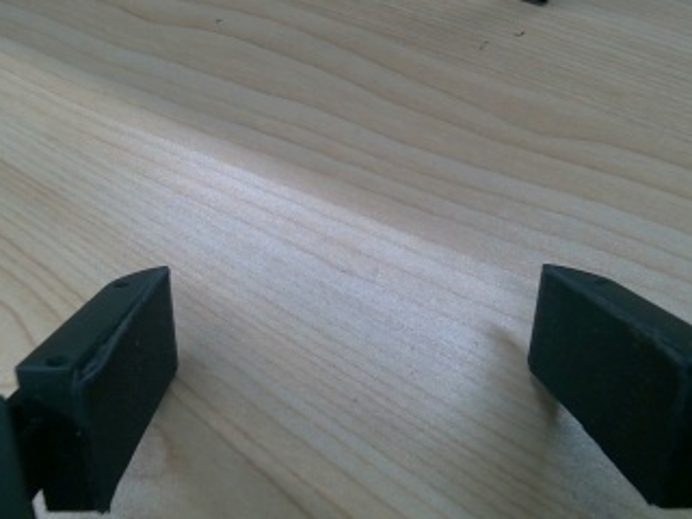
Point (567, 154) and point (191, 277): which of them is farther from the lens? Return JSON. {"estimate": "point (567, 154)"}
Does the camera see point (193, 264) at a greater distance than point (559, 178)? Return JSON. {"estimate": false}
Report the depth value at point (184, 390). Report lengths in cm. Round it. Return JSON. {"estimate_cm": 12}
What depth would a depth sensor at the camera report for point (373, 126), in cm? Round it. Return JSON. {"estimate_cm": 18}
Tell me the distance between the camera and point (602, 91). Report lengths in cm. Round it. Return JSON. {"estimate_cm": 19}
